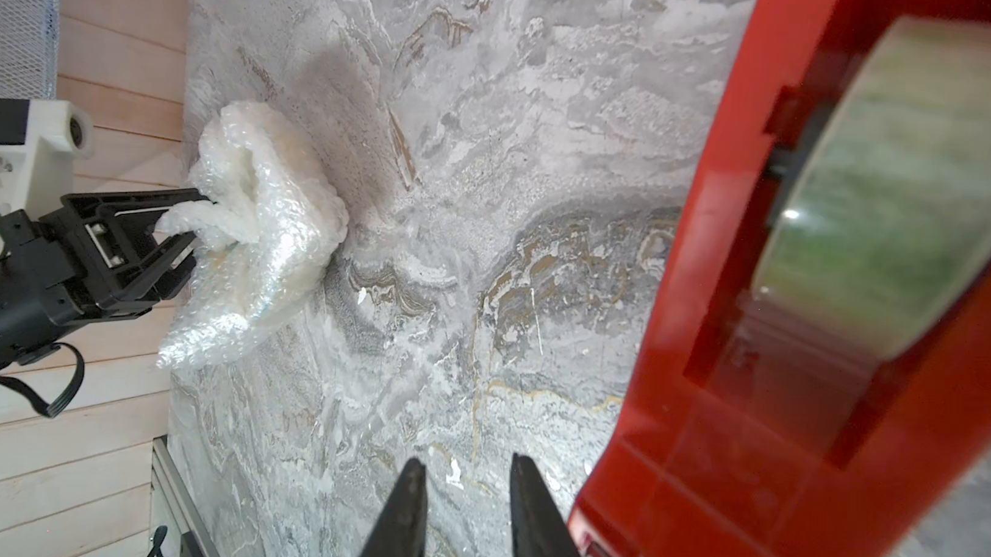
sideways offset of the bubble wrap located at [274, 218] from fingertips: left 0.124m
the bubble wrap located at [274, 218] depth (from camera): 0.253m
